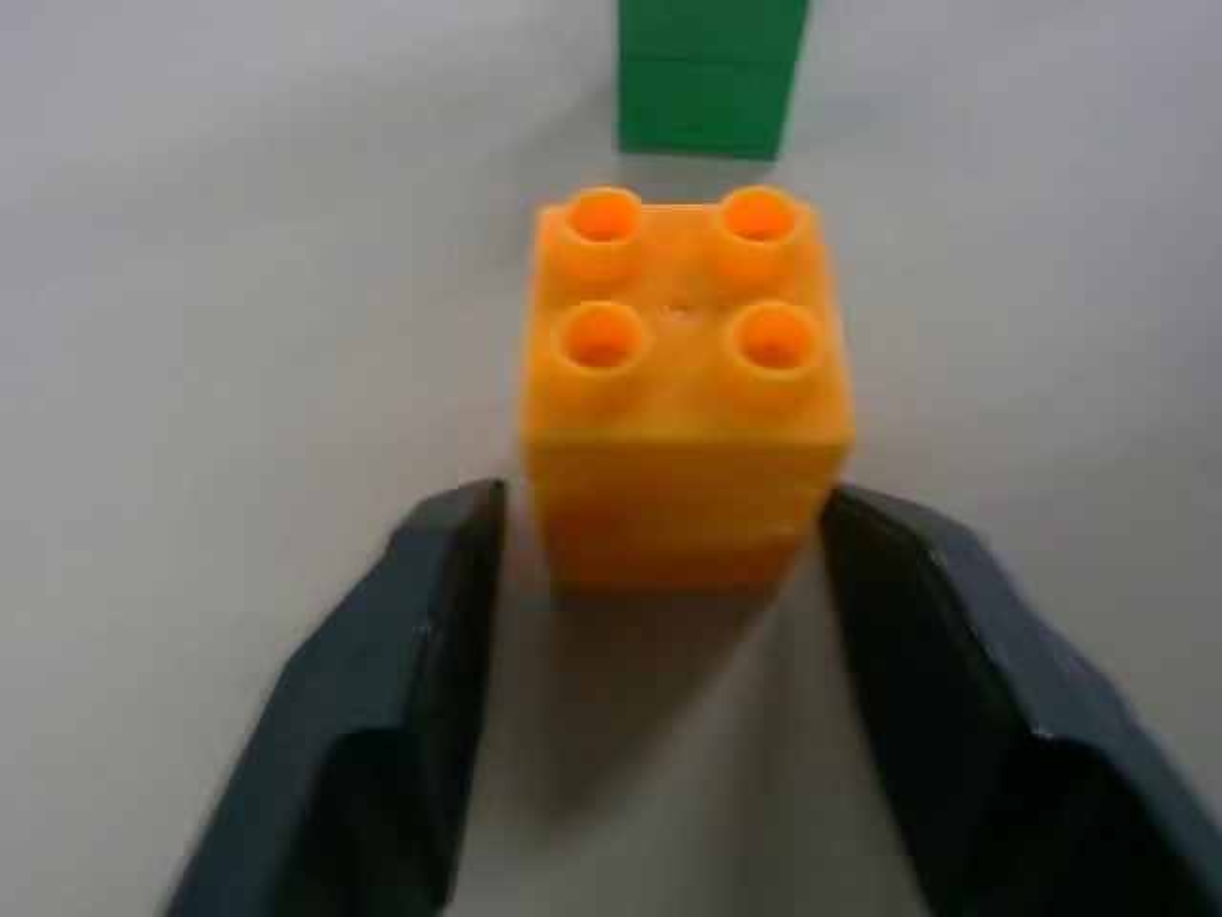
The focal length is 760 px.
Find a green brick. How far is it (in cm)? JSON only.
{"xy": [680, 106], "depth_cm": 13.7}
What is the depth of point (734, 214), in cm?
8.3
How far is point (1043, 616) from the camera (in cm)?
8.9
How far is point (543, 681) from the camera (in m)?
0.09
